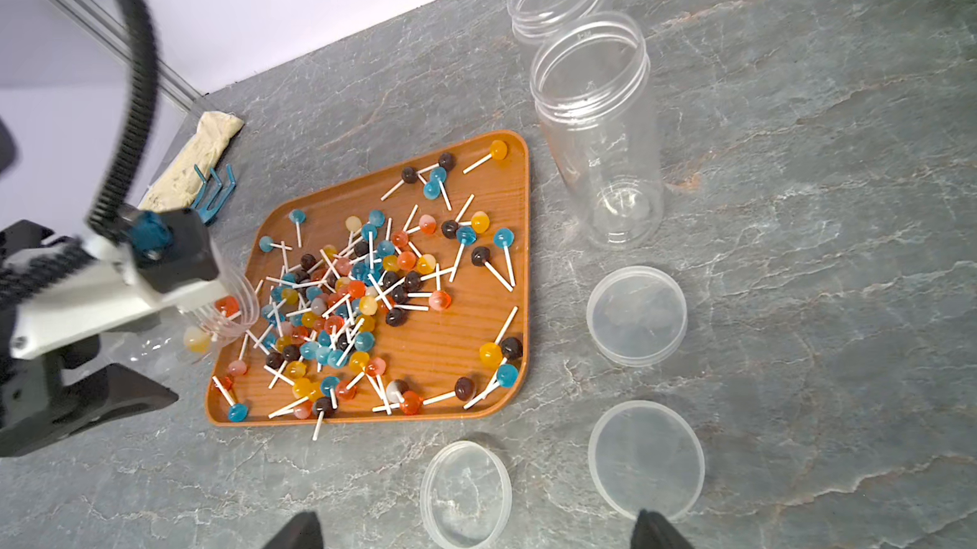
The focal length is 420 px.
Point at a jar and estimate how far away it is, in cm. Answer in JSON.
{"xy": [596, 104], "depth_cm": 18.2}
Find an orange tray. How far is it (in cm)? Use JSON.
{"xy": [426, 349], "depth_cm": 30.6}
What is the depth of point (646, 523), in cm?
9.0
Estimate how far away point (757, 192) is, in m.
0.252
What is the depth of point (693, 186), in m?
0.271
